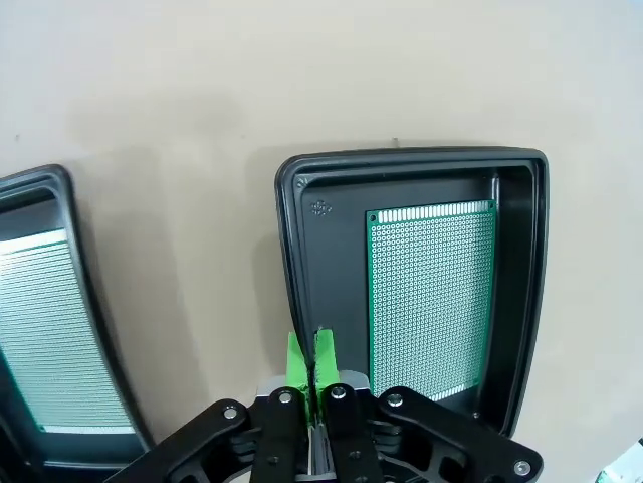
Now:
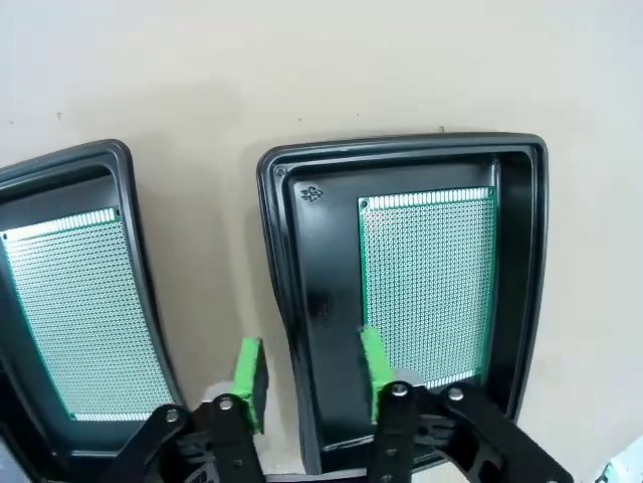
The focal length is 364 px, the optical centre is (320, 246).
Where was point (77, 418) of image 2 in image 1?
[46, 429]
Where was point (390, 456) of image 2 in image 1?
on the gripper
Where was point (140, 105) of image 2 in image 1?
[84, 126]
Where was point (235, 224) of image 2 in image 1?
[178, 241]
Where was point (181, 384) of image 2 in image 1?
[138, 398]
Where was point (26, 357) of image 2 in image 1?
out of view
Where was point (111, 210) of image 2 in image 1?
[61, 230]
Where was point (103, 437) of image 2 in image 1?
[71, 448]
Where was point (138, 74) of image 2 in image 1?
[82, 96]
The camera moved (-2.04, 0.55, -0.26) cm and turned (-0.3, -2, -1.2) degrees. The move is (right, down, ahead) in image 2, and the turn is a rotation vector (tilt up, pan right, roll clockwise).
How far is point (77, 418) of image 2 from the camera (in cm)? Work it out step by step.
Same point in image 1: (46, 429)
Lens distortion: too large to triangulate
Estimated depth ≈ 16.6 cm
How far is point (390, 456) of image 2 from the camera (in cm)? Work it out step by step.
Same point in image 1: it moves with the camera, so can't triangulate
Estimated depth ≈ 8.2 cm
